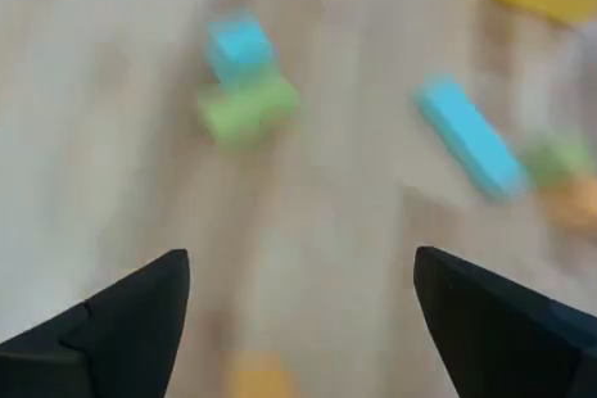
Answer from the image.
If the block at column 471, row 139 were slid straight toward the cyan cube at column 240, row 49, would it move left or right across the image?
left
Compared with the right side of the image, does the left side show less or more of the block at column 471, row 139?
less
Scrolling through this picture from its upper end, which of the cyan cube at column 240, row 49 or the block at column 471, row 139 do you come across first?
the cyan cube
